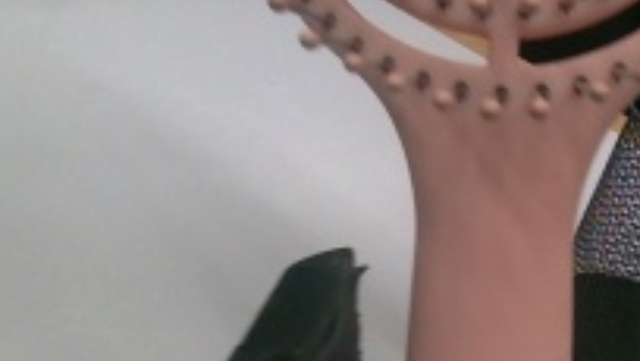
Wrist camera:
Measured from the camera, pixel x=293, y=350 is 7.2 cm away.
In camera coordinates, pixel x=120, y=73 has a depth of 37.9 cm.
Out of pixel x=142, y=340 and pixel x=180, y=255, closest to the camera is pixel x=142, y=340.
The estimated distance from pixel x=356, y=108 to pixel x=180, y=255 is 17.5 cm.
